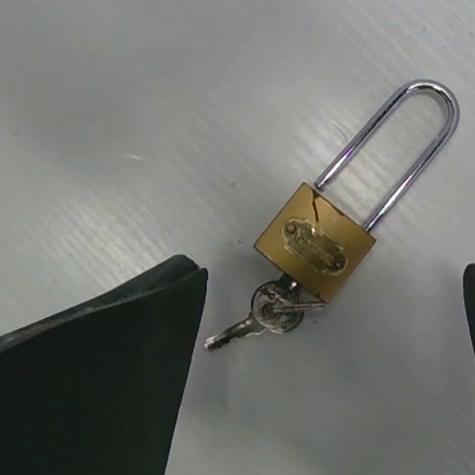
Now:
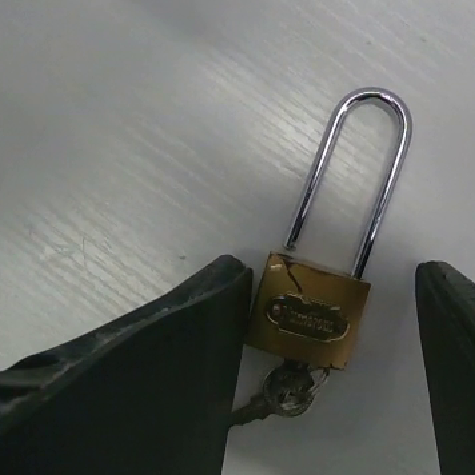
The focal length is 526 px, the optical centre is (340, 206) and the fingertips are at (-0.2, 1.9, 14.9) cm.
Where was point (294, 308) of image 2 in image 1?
[306, 233]
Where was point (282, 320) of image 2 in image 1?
[292, 239]
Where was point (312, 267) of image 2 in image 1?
[334, 205]
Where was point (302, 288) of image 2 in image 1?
[319, 220]
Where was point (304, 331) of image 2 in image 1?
[307, 255]
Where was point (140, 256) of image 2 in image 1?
[190, 183]
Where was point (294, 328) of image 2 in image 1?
[299, 249]
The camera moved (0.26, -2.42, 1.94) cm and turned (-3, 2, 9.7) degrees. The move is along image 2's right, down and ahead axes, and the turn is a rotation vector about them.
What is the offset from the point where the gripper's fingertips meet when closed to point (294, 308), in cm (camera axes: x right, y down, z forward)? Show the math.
In image 1: (306, 233)
Lens distortion: small
With the camera's turn undone = (306, 233) rotated by (3, -2, -9.7) degrees = (290, 212)
Parallax in y = 212 - 308 = -96 px
Pixels from centre = 212 - 206 = 6 px
Depth = (focal length * move down - pixels from centre * move ahead) / parallax = (526 * (-2.42) - 6 * 1.94) / (-96) = (-1272.92 - 11.64) / (-96) = -1284.56 / (-96) = 13.4 cm
Right of the camera = (x - centre x) * depth / focal length = (294 - 340) * 13.4 / 526 = -1.2 cm
Down from the camera = (y - centre y) * depth / focal length = (308 - 206) * 13.4 / 526 = 2.6 cm
Offset = (right, down, depth) - fingertips = (-1.2, 2.6, 13.4) - (-0.2, 1.9, 14.9) = (-1.0, 0.7, -1.5) cm
Would the fingertips close on that exact spot? yes
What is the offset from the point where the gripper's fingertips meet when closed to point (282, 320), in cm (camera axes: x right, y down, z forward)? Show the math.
In image 1: (292, 239)
Lens distortion: small
With the camera's turn undone = (292, 239) rotated by (3, -2, -9.7) degrees = (278, 221)
Parallax in y = 221 - 320 = -99 px
Pixels from centre = 221 - 206 = 15 px
Depth = (focal length * move down - pixels from centre * move ahead) / parallax = (526 * (-2.42) - 15 * 1.94) / (-99) = (-1272.92 - 29.1) / (-99) = -1302.02 / (-99) = 13.2 cm
Right of the camera = (x - centre x) * depth / focal length = (282 - 340) * 13.2 / 526 = -1.5 cm
Down from the camera = (y - centre y) * depth / focal length = (320 - 206) * 13.2 / 526 = 2.9 cm
Offset = (right, down, depth) - fingertips = (-1.5, 2.9, 13.2) - (-0.2, 1.9, 14.9) = (-1.3, 1.0, -1.7) cm
Would the fingertips close on that exact spot? yes
